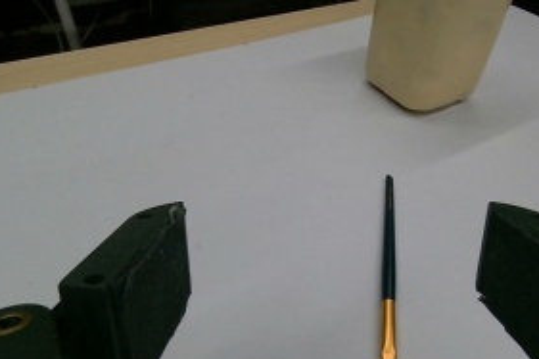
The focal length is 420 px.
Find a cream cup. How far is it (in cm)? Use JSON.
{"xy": [432, 48], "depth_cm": 31.5}
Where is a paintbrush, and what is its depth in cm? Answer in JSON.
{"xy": [388, 279], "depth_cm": 23.5}
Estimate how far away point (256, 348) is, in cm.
20.7
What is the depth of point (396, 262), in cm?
25.1
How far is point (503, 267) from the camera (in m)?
0.093
